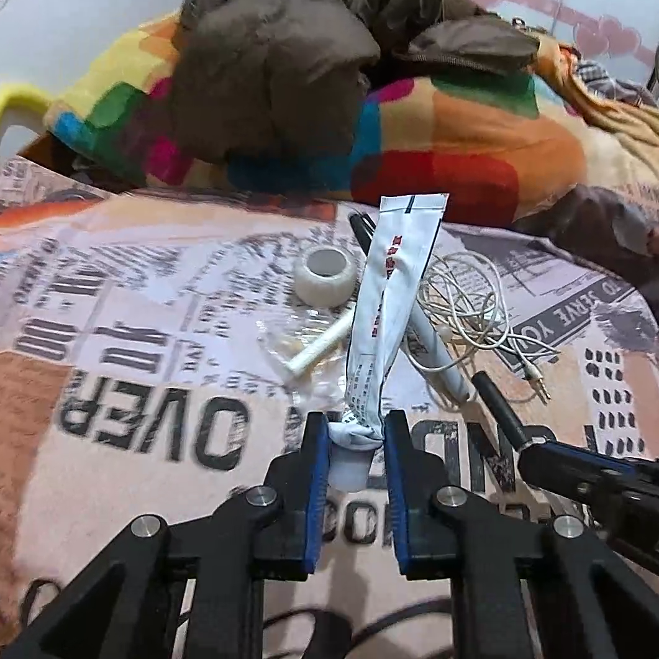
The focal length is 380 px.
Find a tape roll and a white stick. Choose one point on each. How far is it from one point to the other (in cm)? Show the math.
Tape roll: pixel (326, 274), depth ≈ 22.6 cm
White stick: pixel (320, 346), depth ≈ 20.0 cm
Gap in the image plane ≈ 4.2 cm
Depth gap = 22.6 - 20.0 = 2.6 cm
Total distance = √(gap in the image plane² + depth gap²) = √(4.2² + 2.6²) = 4.9 cm
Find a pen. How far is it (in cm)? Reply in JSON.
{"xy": [500, 412], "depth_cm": 17.9}
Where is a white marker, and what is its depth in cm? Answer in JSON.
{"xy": [435, 350], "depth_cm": 21.1}
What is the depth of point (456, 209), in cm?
37.2
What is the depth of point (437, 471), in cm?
8.8
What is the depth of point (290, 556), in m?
0.065
